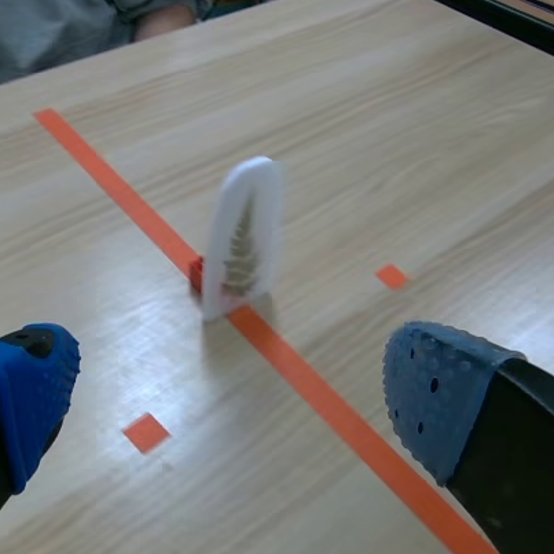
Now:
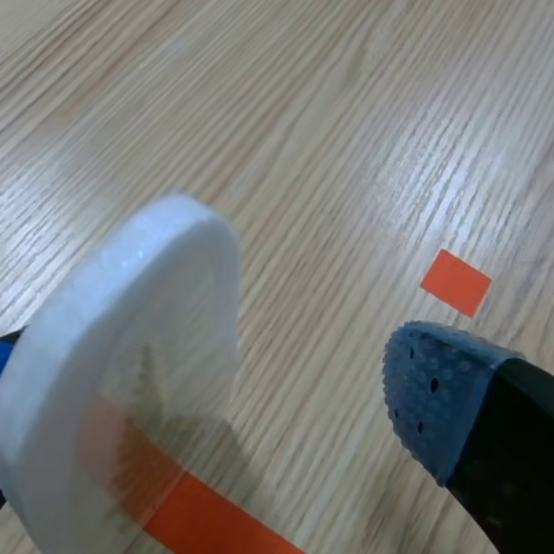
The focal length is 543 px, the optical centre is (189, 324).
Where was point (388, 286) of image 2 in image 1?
[363, 269]
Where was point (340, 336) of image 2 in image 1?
[334, 281]
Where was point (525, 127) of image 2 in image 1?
[458, 227]
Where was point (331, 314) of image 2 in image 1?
[333, 272]
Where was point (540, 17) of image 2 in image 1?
[487, 186]
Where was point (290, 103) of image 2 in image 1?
[343, 192]
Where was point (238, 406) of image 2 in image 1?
[280, 292]
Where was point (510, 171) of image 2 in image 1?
[442, 242]
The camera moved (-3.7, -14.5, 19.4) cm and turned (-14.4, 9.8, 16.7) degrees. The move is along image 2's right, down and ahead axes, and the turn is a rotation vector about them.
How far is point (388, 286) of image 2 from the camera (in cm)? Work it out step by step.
Same point in image 1: (363, 269)
Lens distortion: small
Corrected for the turn = (363, 269) rotated by (14.4, -9.8, -16.7) degrees = (230, 94)
Shift in y = 94 - 286 = -192 px
Pixels from centre = 94 - 324 = -230 px
Depth = (focal length * move down - pixels from centre * move ahead) / shift = (543 * (-14.5) - (-230) * 19.4) / (-192) = (-7873.5 - (-4462)) / (-192) = -3411.5 / (-192) = 17.8 cm
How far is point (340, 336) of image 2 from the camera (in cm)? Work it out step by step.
Same point in image 1: (334, 281)
Lens distortion: small
Corrected for the turn = (334, 281) rotated by (14.4, -9.8, -16.7) degrees = (205, 114)
Shift in y = 114 - 336 = -222 px
Pixels from centre = 114 - 324 = -210 px
Depth = (focal length * move down - pixels from centre * move ahead) / shift = (543 * (-14.5) - (-210) * 19.4) / (-222) = (-7873.5 - (-4074)) / (-222) = -3799.5 / (-222) = 17.1 cm
